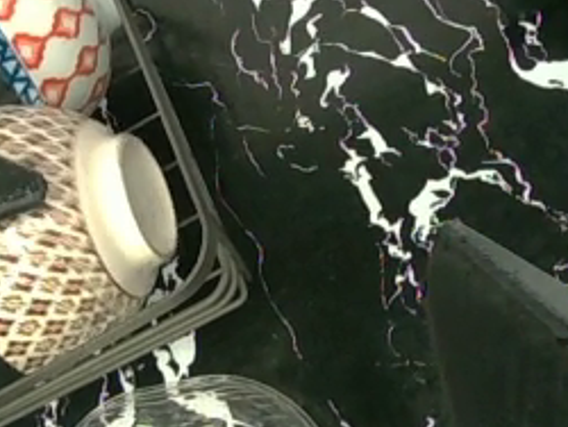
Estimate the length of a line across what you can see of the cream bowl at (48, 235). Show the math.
Actual span ≈ 9.1 cm
Opposite edges: (49, 107), (90, 337)
Apparent span = √((90 - 49)² + (337 - 107)²) = 234 px
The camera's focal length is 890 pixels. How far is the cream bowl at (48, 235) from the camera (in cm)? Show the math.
Distance = focal length × actual span / apparent span = 890 × 9.1 / 234 = 34.6 cm
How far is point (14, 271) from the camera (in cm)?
31.3
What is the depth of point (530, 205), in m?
0.390
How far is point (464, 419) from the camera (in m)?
0.127
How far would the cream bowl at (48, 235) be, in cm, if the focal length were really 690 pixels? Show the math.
Distance = focal length × actual span / apparent span = 690 × 9.1 / 234 = 26.8 cm
